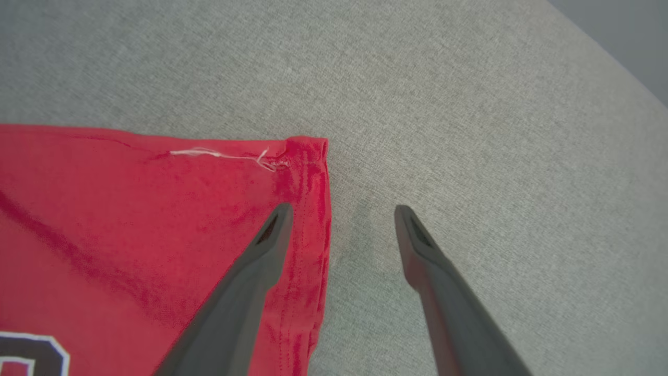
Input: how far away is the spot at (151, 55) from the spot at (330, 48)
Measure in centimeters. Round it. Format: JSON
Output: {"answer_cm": 11}
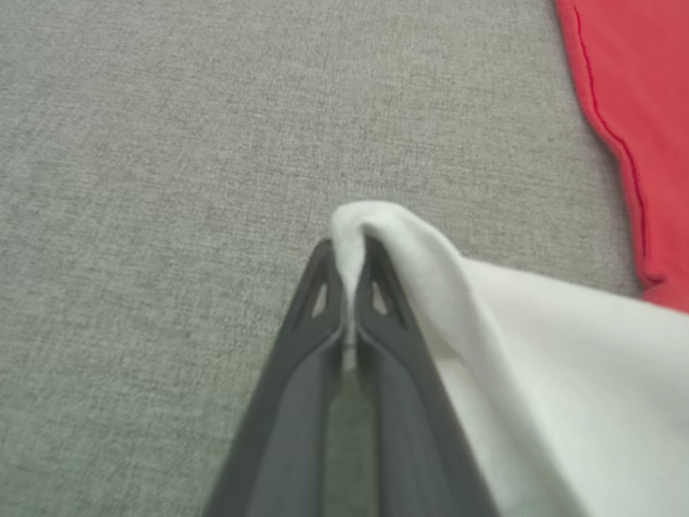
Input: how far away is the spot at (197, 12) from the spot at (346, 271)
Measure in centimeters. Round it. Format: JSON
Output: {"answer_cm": 15}
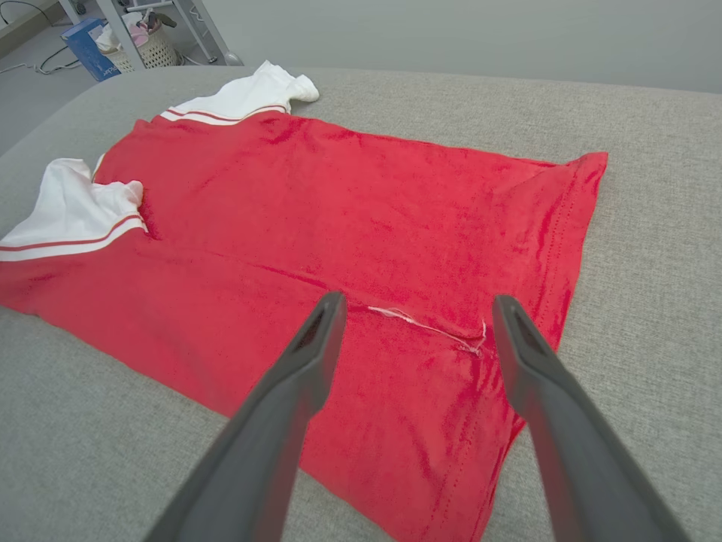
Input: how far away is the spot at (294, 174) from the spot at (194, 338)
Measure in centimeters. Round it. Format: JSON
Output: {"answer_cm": 14}
